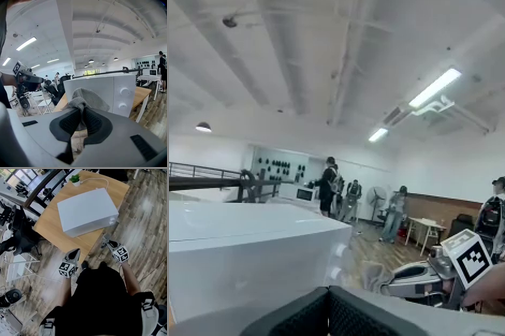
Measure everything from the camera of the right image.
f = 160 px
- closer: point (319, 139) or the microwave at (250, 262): the microwave at (250, 262)
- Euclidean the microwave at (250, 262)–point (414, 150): 5.8 metres
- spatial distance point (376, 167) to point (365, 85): 2.9 metres
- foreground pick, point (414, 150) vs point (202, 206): point (202, 206)
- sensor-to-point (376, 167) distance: 5.8 metres
